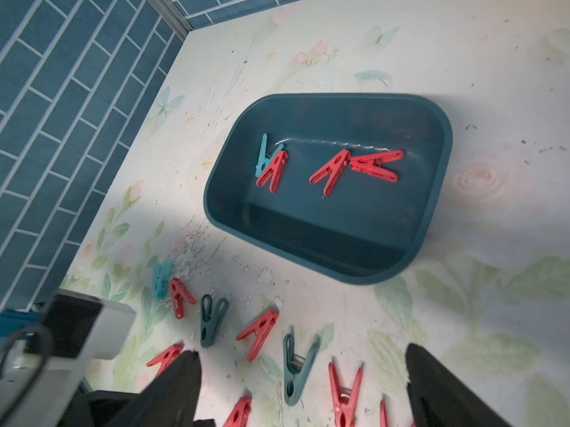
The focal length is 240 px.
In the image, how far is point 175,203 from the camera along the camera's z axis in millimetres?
435

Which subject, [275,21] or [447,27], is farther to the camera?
[275,21]

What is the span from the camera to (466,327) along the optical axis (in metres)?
0.19

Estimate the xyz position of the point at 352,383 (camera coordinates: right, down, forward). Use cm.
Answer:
(6.2, 14.6, 21.3)

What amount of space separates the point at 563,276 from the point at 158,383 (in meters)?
0.27

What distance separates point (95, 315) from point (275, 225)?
0.653 ft

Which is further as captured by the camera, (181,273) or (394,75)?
(181,273)

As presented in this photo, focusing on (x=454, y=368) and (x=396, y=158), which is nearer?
(x=454, y=368)

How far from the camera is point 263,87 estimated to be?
430 millimetres

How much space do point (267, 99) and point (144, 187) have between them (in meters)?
0.34

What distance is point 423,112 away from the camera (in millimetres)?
206

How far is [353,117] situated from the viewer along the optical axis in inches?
10.20

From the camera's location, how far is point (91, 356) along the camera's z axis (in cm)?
13.8

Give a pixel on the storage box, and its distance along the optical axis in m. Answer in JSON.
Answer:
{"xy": [320, 240], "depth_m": 0.274}

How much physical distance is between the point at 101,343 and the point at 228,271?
7.33 inches

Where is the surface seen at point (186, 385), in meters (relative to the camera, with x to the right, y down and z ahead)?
(-0.036, 0.060, 0.089)

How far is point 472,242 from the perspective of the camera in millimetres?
207

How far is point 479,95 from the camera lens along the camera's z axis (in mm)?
248
